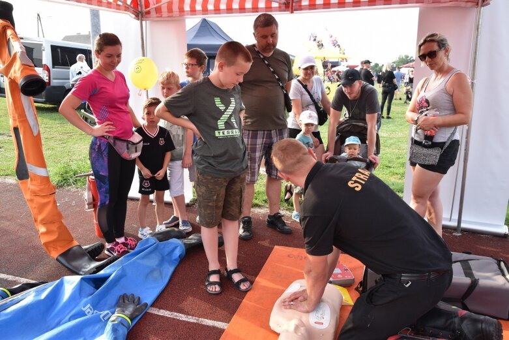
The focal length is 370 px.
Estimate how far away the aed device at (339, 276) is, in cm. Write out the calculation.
Edges: (333, 272), (354, 282)
Real size ≈ 18.6 cm
Size in the image = √((354 − 333)² + (282 − 272)²) = 23 px
Distance = focal length × real size / size in the image = 370 × 18.6 / 23 = 299.2 cm
